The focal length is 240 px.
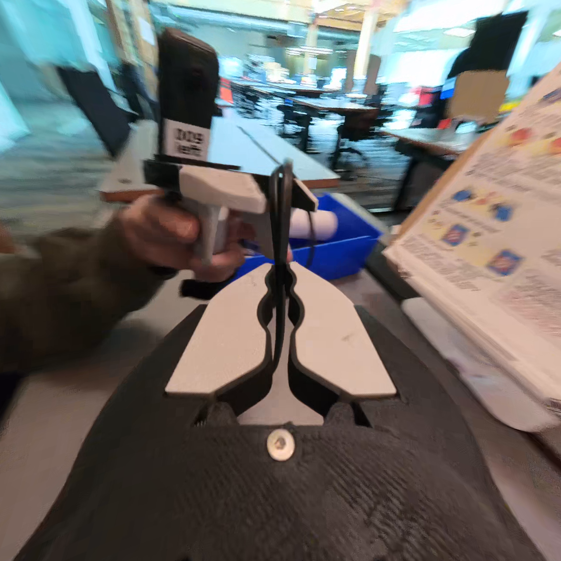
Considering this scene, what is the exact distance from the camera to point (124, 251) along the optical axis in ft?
0.760

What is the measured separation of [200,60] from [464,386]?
0.471m

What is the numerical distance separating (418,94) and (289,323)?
4.992 meters

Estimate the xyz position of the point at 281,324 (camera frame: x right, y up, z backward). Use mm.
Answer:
(0, -27, -145)

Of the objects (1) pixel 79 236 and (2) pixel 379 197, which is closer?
(1) pixel 79 236

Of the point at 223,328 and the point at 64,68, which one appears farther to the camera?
the point at 64,68

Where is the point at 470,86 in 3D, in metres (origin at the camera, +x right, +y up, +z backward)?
(1.124, 1.145, -1.392)

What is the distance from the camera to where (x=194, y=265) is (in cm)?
20.6

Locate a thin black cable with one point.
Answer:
(280, 218)

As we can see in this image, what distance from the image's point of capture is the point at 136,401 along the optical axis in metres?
0.062

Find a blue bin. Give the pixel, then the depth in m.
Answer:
(334,255), 0.431 m

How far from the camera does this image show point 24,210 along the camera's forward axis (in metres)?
2.059

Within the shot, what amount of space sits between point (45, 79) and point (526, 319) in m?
6.367

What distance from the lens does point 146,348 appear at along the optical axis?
346 mm

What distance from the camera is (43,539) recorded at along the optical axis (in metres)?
0.041

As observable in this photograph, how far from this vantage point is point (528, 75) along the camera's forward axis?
12.377 feet

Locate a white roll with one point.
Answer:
(316,224)

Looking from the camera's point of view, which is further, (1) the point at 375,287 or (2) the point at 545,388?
(1) the point at 375,287

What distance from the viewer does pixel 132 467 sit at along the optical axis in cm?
4.7

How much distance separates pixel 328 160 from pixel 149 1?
4468 millimetres
